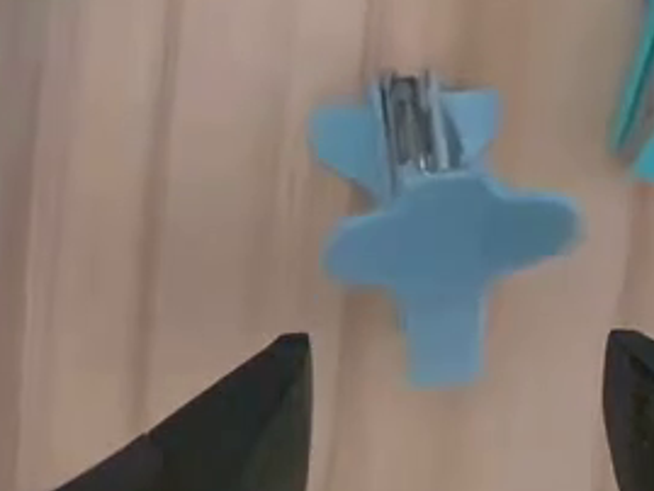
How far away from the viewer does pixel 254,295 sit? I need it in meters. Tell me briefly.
From the viewpoint of this photo, pixel 254,295 is 0.155 meters away.
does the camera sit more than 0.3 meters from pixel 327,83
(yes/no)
no
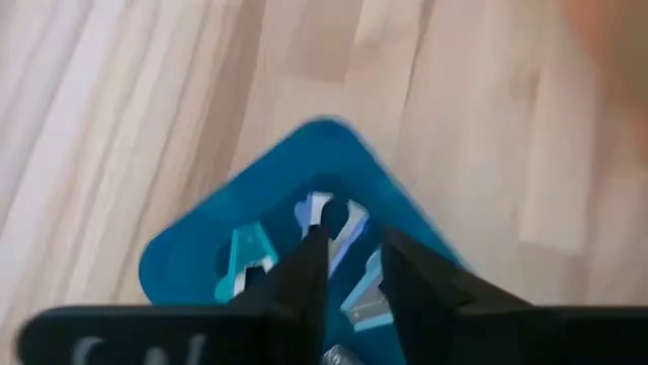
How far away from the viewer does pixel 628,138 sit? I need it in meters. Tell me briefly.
From the viewpoint of this photo, pixel 628,138 is 0.228 meters away.
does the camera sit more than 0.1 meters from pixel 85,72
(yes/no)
yes
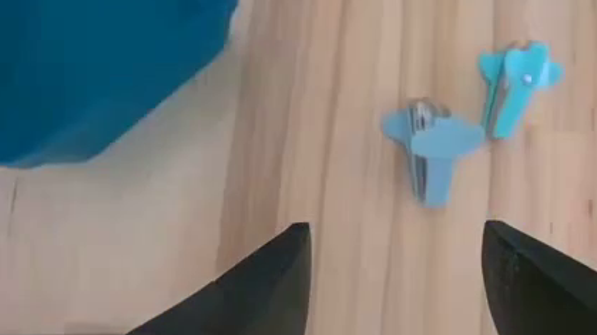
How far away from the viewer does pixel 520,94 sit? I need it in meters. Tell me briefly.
From the viewpoint of this photo, pixel 520,94 is 0.228 meters away.
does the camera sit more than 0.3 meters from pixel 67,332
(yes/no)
no
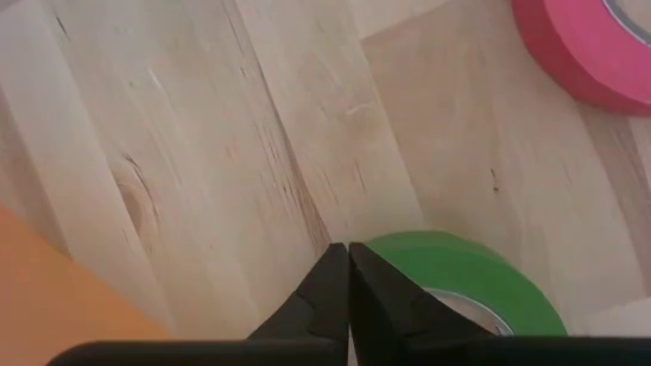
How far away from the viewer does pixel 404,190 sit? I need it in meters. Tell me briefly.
From the viewpoint of this photo, pixel 404,190 is 0.177 meters away.
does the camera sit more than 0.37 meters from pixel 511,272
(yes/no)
no
